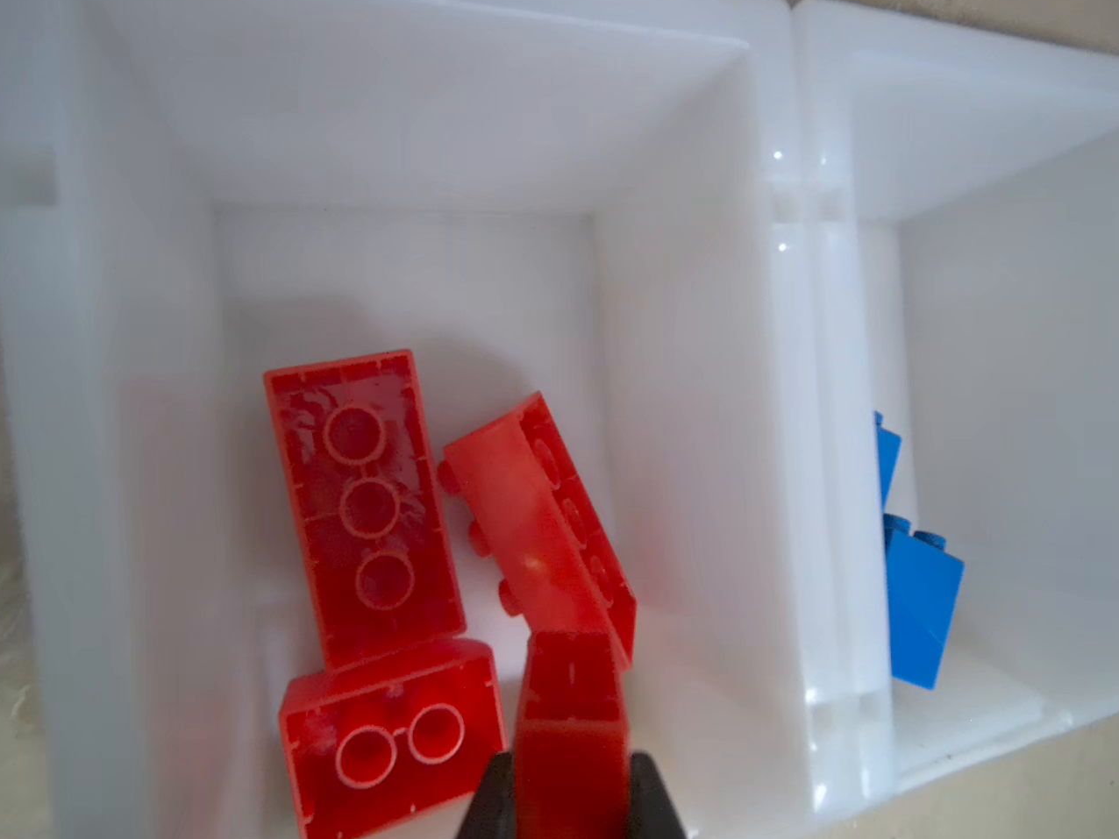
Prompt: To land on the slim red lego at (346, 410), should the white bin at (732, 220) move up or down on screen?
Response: down

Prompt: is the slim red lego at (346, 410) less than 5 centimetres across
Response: yes

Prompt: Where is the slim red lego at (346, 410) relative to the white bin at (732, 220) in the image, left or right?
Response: left

